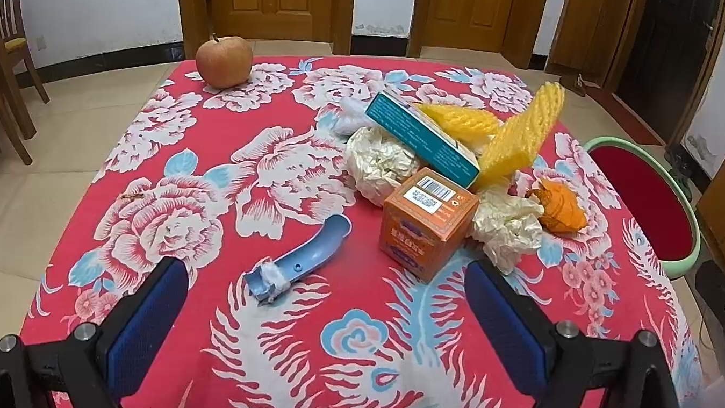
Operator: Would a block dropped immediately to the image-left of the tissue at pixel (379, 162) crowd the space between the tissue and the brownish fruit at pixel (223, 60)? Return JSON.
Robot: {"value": "yes"}
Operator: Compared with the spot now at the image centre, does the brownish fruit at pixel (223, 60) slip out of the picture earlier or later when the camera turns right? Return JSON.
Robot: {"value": "earlier"}
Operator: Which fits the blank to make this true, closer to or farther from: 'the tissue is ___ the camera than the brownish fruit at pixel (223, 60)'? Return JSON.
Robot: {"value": "closer to"}
